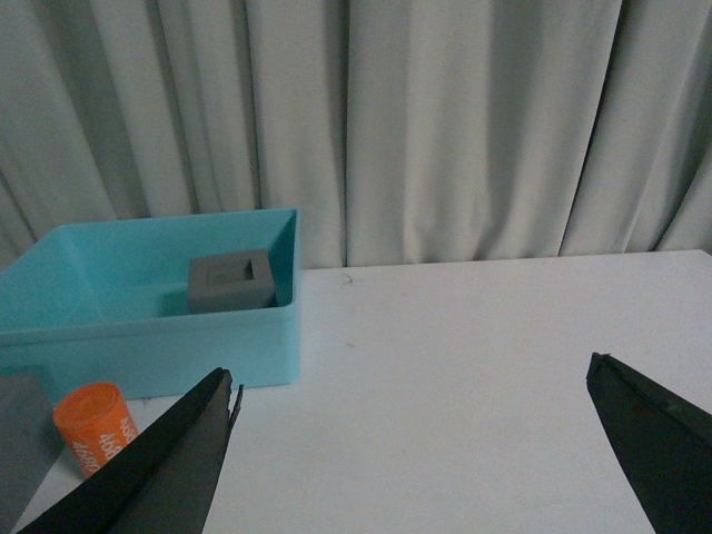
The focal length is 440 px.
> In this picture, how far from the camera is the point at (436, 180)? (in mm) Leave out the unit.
594
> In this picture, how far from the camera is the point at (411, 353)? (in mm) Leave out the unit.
493
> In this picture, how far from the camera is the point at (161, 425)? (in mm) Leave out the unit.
78
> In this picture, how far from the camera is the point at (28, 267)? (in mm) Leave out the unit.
492
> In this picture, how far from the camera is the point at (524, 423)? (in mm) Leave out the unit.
405
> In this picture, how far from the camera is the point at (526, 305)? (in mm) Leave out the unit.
561
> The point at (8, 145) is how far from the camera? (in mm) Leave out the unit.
523
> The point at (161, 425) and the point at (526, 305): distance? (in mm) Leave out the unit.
544
